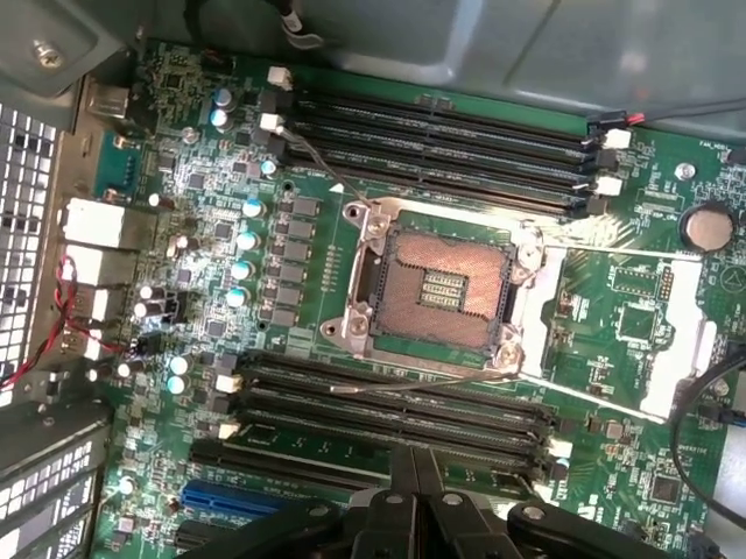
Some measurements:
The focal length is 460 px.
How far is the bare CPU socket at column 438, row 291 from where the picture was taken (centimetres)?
Around 21.4 cm
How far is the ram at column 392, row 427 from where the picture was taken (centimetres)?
Around 21.4 cm
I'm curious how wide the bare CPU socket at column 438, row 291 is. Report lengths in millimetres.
Around 59 mm
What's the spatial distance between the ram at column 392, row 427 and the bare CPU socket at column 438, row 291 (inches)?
Around 2.6 in
